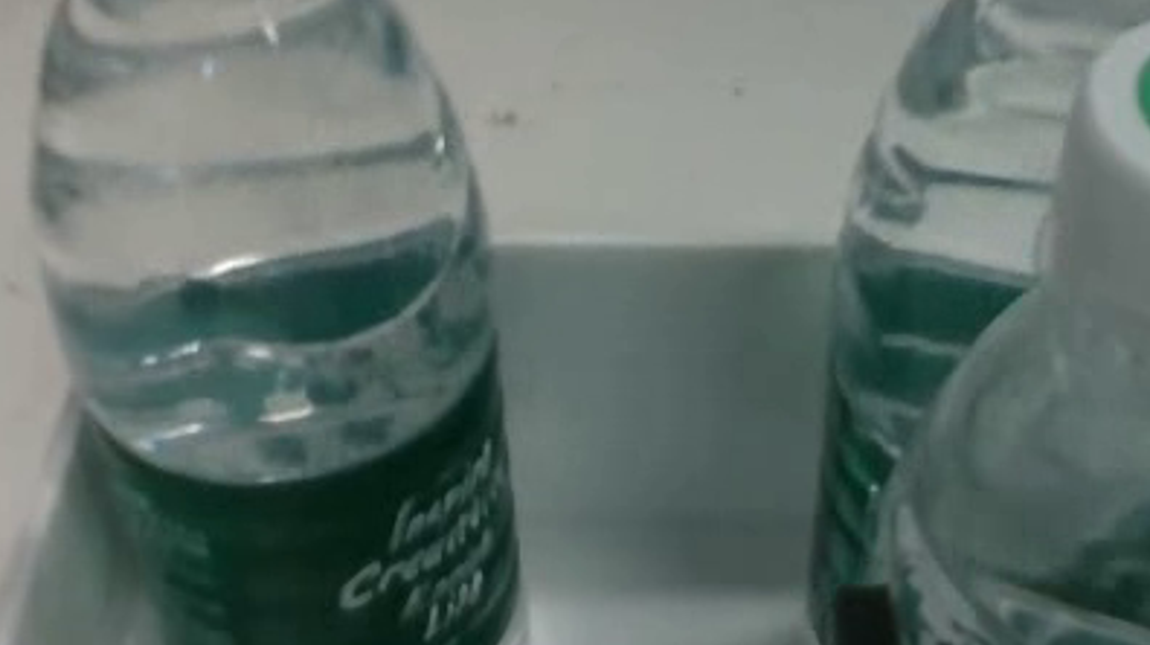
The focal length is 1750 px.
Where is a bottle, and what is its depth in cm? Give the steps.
Position in the image: (259, 204)
Edge pixels: (59, 330), (479, 215)
Apparent span = sqrt((479 - 59)^2 + (330 - 215)^2) = 435 px
Physical span: about 5.7 cm
Distance from the camera = focal length * physical span / apparent span = 1750 * 5.7 / 435 = 22.9 cm
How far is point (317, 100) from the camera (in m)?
0.221
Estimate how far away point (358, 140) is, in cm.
22.6
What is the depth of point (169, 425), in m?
0.240
